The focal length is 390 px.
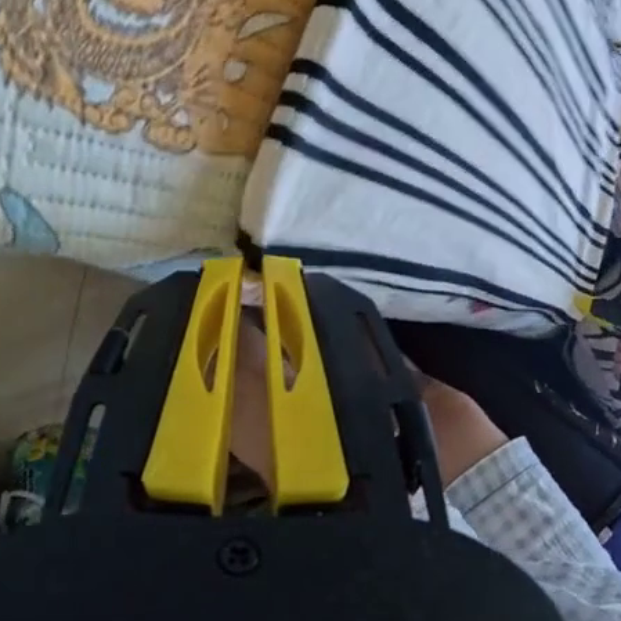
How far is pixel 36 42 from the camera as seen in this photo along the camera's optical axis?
97 millimetres

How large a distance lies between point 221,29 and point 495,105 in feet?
0.74

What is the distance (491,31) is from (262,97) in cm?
19.2

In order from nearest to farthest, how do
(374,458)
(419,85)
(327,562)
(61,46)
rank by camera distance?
(327,562) < (374,458) < (61,46) < (419,85)

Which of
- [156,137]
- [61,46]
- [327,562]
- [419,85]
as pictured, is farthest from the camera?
[419,85]

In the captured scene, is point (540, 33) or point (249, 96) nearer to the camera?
point (249, 96)

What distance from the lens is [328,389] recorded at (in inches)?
3.30

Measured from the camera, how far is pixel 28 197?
0.404 ft

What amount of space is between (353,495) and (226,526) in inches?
0.96

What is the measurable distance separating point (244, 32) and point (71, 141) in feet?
0.31

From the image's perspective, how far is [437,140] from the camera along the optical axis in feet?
0.80

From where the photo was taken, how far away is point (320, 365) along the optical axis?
3.47 inches

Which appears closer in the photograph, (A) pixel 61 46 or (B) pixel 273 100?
(A) pixel 61 46

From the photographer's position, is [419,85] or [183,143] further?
[419,85]

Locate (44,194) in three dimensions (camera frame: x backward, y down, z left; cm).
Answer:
(-12.7, -4.4, 10.6)

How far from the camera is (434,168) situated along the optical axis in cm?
25.6

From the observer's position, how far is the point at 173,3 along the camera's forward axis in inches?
4.82

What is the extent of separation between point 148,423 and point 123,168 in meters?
0.12

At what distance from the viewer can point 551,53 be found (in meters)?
0.28

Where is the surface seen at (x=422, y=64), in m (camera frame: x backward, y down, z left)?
(-0.200, -0.144, -0.072)

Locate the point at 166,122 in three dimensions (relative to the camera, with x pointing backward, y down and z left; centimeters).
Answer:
(-14.4, -7.9, 6.0)

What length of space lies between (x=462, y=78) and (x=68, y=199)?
25.2cm

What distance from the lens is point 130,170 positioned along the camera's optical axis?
5.69 inches
